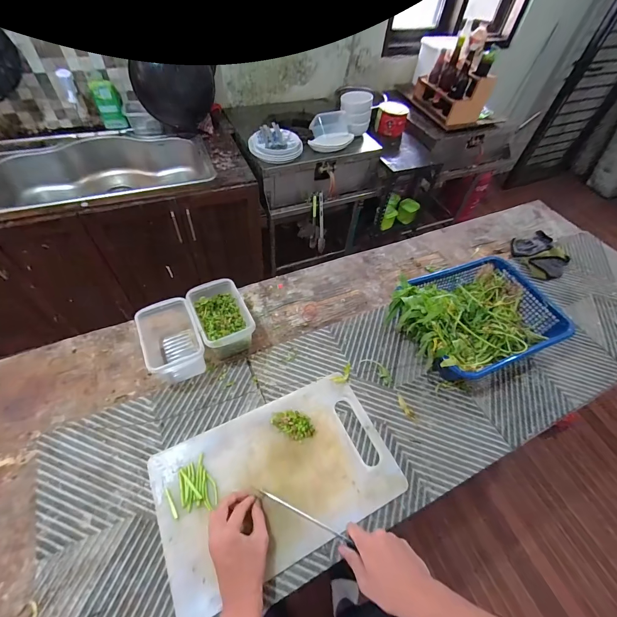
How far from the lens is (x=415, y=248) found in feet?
3.114

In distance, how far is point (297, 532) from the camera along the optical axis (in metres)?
0.515

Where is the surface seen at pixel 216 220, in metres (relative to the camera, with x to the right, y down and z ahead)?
(-0.390, -0.374, 1.341)

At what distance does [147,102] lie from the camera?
4.215ft

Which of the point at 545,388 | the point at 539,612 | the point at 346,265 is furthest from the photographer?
the point at 539,612

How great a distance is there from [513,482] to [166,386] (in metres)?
1.628

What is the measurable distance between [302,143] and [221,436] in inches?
47.51

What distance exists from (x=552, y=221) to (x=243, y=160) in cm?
117.8

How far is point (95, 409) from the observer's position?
2.007 ft

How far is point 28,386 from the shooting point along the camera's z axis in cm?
63.7

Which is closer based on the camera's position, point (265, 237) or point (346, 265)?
point (346, 265)

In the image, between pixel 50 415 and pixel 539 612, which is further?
pixel 539 612

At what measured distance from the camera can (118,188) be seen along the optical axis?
1.502 m

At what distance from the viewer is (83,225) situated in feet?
3.738

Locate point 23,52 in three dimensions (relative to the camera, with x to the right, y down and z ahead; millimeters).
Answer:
(-1063, -956, 1181)

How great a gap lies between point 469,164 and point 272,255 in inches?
46.89

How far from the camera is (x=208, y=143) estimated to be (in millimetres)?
1397

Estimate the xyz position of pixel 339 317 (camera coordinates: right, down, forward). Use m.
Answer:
(0.077, 0.022, 0.774)

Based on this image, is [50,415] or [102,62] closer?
[50,415]

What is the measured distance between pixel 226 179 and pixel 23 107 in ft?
2.994

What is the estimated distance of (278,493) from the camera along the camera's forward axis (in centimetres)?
54.2

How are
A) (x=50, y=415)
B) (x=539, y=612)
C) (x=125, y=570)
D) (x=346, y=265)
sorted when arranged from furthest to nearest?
(x=539, y=612) → (x=346, y=265) → (x=50, y=415) → (x=125, y=570)

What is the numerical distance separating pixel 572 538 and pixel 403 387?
1437 millimetres
